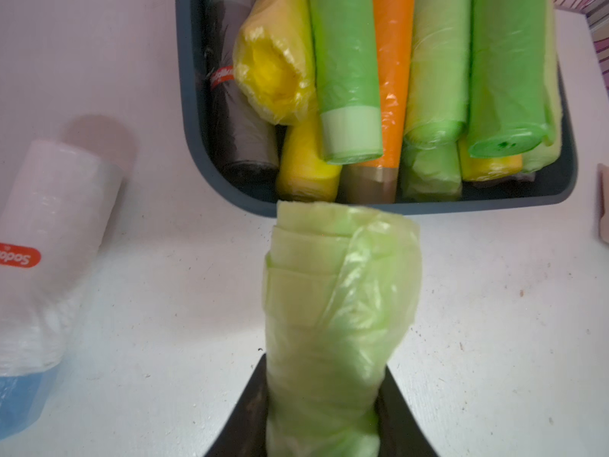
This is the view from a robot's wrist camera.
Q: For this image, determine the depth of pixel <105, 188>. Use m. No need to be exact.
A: Depth: 0.16 meters.
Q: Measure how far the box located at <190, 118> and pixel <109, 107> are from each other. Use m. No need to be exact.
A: Looks like 0.10 meters.
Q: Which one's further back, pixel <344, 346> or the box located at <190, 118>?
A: The box located at <190, 118>, by depth.
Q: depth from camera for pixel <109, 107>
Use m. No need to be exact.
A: Pixel <109, 107> sits about 0.20 meters away.
